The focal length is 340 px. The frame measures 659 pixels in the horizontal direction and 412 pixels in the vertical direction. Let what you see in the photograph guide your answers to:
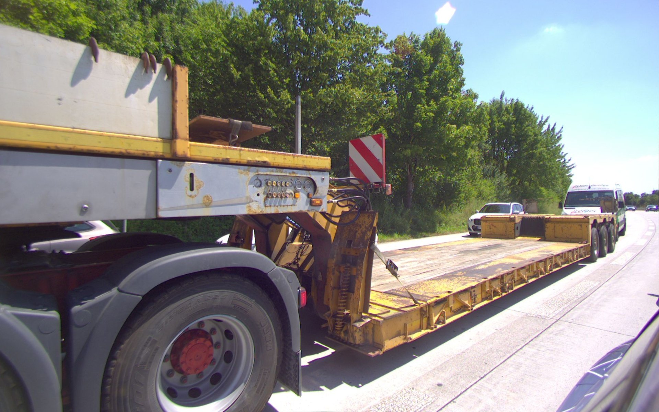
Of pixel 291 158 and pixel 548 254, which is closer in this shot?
pixel 291 158

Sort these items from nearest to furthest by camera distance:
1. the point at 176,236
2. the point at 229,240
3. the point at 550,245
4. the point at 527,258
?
the point at 176,236 < the point at 229,240 < the point at 527,258 < the point at 550,245

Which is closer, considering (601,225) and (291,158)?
(291,158)

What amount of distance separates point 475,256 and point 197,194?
209 inches

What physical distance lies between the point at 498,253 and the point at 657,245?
32.4ft

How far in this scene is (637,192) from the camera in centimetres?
1092

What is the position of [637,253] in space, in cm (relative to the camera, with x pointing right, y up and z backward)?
(923, -146, -1008)

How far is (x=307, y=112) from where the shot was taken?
117 inches

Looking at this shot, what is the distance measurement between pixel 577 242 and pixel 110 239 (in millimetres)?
9581

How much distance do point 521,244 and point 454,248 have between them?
1.93 m

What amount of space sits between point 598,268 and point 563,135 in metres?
36.5

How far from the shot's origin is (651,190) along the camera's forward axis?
1088 cm

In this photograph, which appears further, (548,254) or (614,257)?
(614,257)

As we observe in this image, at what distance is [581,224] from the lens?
872 centimetres

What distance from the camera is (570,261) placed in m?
7.21

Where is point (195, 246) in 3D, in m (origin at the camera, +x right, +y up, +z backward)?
(-1.39, -0.46, -3.64)

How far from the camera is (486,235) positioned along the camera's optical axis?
1025 cm

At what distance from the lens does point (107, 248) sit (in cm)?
304

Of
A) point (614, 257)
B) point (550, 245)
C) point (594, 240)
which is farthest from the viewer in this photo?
point (614, 257)

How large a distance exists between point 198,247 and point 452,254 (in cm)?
455

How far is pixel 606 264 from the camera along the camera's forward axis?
8.28 meters

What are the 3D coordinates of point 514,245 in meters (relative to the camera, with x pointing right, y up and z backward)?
(4.30, -0.95, -7.75)

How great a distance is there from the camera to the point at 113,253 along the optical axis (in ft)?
10.1
